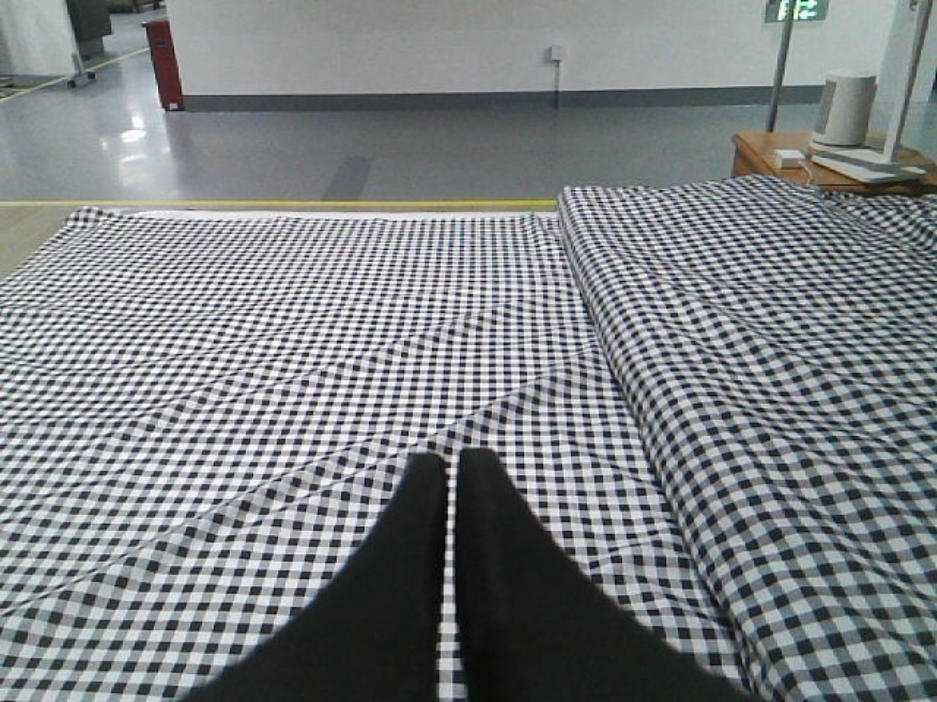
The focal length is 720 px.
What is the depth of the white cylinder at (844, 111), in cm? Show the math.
Real size: about 18.8 cm
Opposite edges: (837, 147), (853, 71)
Size in pixels = sqrt((853 - 837)^2 + (147 - 71)^2) = 78 px
Depth = focal length * real size / size in pixels = 720 * 18.8 / 78 = 173.5 cm
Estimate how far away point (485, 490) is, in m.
0.10
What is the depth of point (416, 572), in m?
0.08
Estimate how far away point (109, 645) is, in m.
0.62
